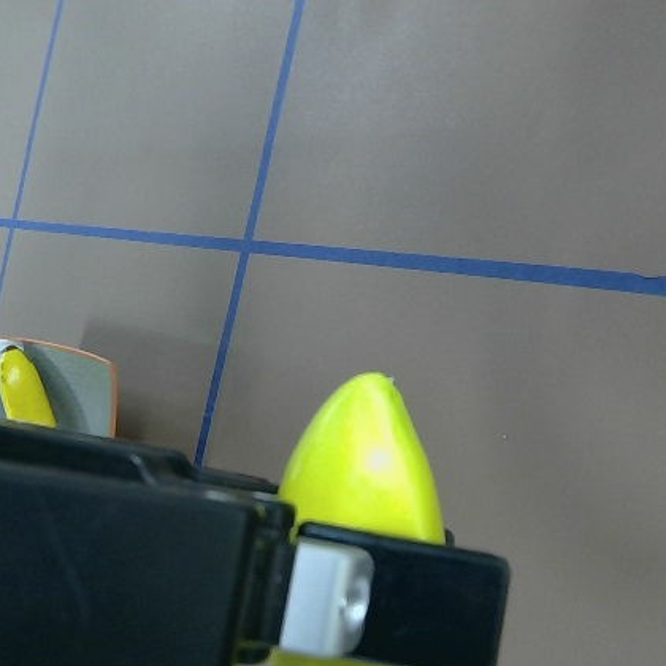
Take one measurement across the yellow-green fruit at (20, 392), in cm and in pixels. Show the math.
Real span ~ 3.7 cm
Edges: (2, 399), (42, 384)
Apparent span = sqrt((42 - 2)**2 + (399 - 384)**2) = 43 px
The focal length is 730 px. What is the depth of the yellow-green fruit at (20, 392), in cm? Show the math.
Depth = focal length * real span / apparent span = 730 * 3.7 / 43 = 62.8 cm
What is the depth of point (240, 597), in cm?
10.2
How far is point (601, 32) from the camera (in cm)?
40.7
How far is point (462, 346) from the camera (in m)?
0.440
